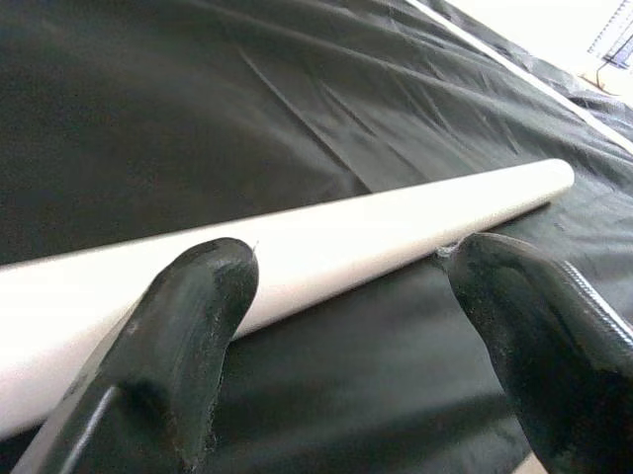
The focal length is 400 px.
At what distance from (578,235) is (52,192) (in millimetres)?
317

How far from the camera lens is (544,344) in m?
0.07

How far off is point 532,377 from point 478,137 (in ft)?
1.06

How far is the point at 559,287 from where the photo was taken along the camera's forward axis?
0.07 metres

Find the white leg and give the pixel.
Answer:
(297, 252)

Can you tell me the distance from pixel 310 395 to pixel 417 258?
0.09m

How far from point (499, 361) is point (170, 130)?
0.655ft

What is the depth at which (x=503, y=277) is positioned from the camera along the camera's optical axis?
7.6 cm

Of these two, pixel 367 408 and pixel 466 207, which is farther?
pixel 466 207

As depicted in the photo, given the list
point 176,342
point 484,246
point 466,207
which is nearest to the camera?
point 176,342

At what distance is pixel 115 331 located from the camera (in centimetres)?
6.4

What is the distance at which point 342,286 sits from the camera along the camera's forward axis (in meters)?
0.17

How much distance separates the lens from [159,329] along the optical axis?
0.06 metres

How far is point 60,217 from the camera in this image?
0.15 meters

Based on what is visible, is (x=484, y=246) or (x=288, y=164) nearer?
(x=484, y=246)

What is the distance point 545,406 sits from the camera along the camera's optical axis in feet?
0.22

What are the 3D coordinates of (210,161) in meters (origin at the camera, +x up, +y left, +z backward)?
(0.039, 0.057, -0.211)

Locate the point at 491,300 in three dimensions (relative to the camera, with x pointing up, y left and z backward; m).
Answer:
(-0.013, -0.035, -0.081)
